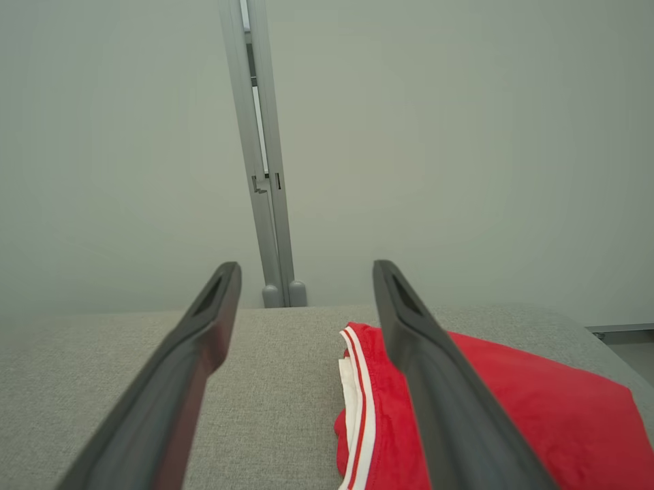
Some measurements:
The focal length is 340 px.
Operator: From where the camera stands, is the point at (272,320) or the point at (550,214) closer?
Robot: the point at (272,320)
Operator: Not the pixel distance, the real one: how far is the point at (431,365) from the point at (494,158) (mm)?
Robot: approximately 617 millimeters
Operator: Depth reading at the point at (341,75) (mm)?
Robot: approximately 555 millimeters
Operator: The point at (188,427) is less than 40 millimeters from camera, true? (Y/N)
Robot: N
